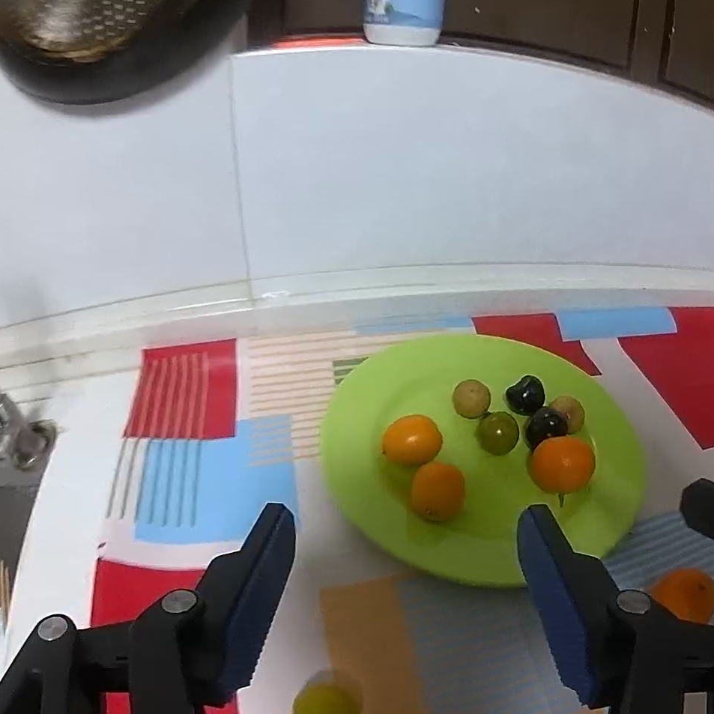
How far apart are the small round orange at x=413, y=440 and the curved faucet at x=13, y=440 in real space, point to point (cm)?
32.2
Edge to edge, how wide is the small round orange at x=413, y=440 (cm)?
3.7
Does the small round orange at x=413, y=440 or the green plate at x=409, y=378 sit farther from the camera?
green plate
